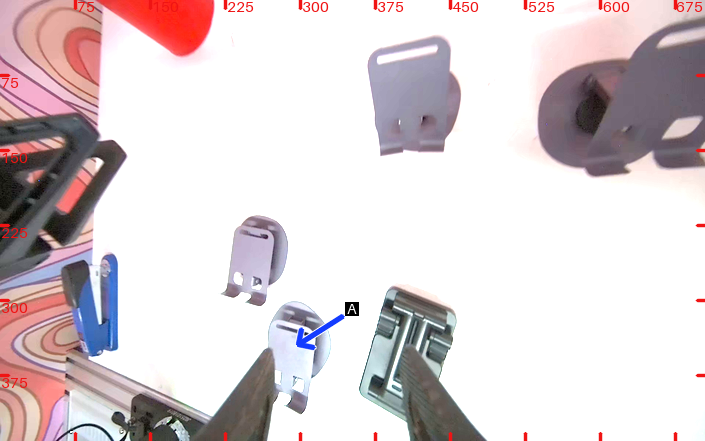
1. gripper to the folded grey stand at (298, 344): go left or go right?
I'm going with left.
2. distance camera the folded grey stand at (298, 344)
Depth: 28.2 centimeters.
